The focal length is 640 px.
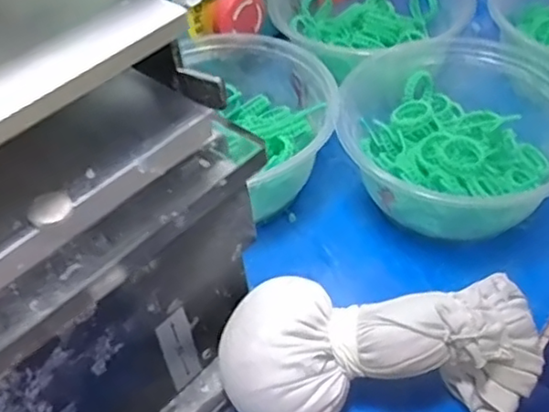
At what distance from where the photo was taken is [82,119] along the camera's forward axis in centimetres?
21.0

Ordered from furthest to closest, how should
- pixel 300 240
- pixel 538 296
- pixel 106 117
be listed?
pixel 300 240, pixel 538 296, pixel 106 117

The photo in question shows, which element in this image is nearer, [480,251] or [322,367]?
[322,367]

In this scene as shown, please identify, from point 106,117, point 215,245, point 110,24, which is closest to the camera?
point 110,24

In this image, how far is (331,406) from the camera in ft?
0.89

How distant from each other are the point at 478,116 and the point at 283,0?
0.584 feet

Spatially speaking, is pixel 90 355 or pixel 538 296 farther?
pixel 538 296

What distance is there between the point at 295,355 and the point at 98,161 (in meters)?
0.12

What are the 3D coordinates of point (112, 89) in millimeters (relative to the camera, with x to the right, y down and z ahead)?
(-54, -39, 223)

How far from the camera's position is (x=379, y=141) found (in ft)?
1.21

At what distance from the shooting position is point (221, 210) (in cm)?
24.1

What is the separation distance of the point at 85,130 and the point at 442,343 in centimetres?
16.3

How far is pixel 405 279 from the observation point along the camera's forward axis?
0.34 meters

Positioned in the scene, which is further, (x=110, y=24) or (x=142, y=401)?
(x=142, y=401)

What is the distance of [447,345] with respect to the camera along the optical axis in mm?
264

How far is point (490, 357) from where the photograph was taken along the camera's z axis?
0.884 ft

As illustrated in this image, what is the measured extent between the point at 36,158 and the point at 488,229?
230 mm

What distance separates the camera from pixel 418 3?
46.6 centimetres

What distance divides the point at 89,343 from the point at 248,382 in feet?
0.23

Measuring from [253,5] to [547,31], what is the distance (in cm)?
19.6

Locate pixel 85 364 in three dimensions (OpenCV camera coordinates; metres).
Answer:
(-0.065, 0.055, 0.225)

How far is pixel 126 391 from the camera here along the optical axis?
0.26 metres

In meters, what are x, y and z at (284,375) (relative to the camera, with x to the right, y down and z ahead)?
(0.004, 0.070, 0.262)
